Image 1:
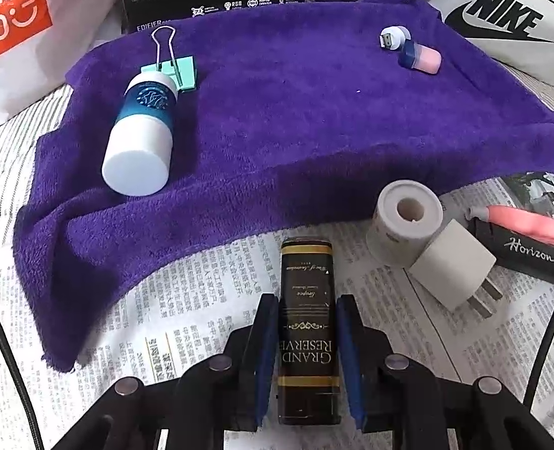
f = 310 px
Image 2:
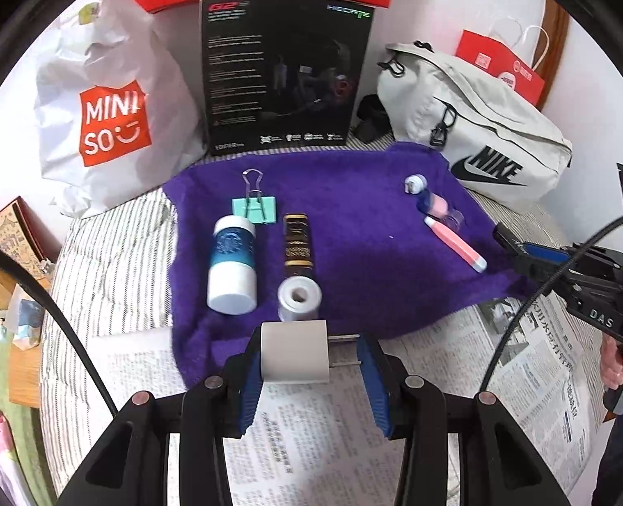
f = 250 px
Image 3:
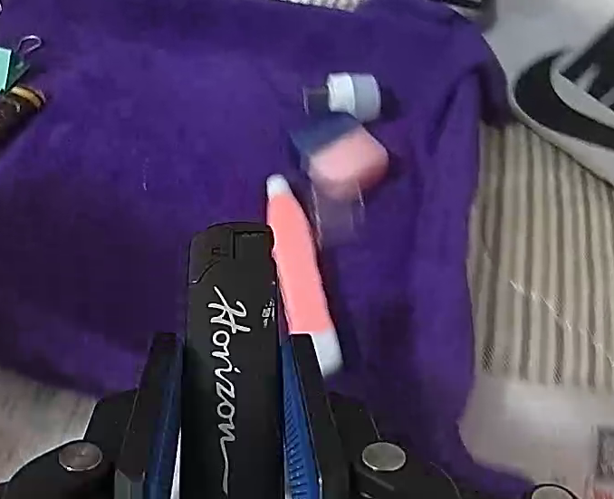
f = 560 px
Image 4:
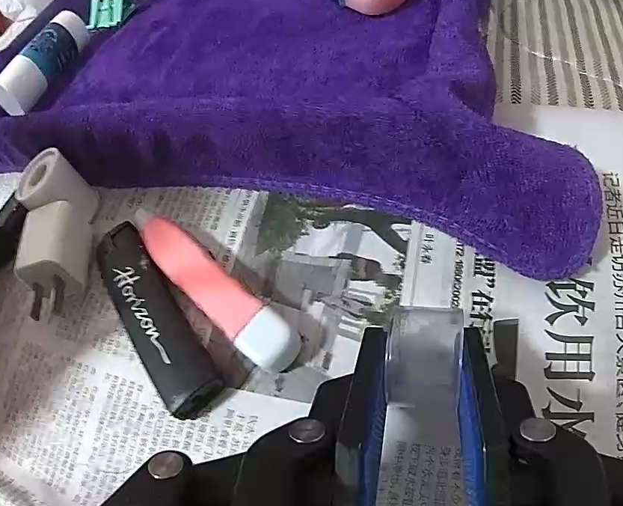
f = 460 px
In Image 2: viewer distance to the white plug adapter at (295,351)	10 centimetres
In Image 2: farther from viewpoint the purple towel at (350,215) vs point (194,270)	The purple towel at (350,215)
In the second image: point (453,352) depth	18 centimetres
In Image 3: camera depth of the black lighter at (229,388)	11 centimetres
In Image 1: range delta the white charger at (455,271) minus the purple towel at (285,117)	-8 centimetres
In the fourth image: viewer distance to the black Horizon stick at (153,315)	15 centimetres
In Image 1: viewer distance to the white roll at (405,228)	11 centimetres
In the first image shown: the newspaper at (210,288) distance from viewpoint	13 centimetres
